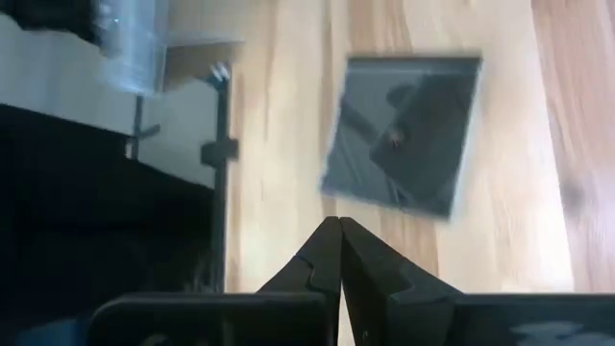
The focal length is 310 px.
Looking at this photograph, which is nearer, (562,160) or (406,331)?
(406,331)

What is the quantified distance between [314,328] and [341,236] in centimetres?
5.2

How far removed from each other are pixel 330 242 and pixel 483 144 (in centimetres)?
22.1

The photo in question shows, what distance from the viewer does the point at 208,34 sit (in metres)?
0.405

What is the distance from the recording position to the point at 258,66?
1.232ft

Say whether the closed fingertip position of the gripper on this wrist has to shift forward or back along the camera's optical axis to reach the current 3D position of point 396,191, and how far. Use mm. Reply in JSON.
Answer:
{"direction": "forward", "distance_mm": 166}

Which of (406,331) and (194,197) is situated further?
(194,197)

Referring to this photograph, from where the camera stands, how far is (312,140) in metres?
0.324

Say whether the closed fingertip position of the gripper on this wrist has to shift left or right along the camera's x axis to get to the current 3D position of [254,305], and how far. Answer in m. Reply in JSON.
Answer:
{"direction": "left", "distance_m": 0.016}

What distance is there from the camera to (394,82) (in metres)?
0.292

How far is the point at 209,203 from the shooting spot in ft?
1.243

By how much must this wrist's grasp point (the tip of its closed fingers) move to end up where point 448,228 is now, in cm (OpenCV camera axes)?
(10.5, 2.5, 14.4)

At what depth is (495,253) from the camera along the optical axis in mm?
235

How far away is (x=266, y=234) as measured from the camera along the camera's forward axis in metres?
0.334

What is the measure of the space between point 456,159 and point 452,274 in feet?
0.306

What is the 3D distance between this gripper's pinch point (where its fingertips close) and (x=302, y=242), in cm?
21.0

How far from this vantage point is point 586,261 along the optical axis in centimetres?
21.0

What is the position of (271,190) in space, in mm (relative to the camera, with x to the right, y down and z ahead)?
(-39, 18, 339)

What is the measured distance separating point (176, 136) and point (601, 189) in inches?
17.43

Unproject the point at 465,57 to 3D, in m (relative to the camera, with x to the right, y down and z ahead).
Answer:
(0.136, -0.101, 0.264)

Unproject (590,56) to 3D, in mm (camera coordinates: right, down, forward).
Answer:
(207, -87, 226)

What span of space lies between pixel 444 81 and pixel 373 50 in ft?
0.255

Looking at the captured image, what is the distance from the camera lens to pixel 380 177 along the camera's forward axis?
28.4cm

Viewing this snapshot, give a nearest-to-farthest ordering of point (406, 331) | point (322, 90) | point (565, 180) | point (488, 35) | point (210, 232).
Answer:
point (406, 331)
point (565, 180)
point (488, 35)
point (322, 90)
point (210, 232)

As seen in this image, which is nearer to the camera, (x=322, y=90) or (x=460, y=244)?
(x=460, y=244)

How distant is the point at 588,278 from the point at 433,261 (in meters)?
0.098

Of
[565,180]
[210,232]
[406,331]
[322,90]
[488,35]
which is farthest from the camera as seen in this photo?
[210,232]
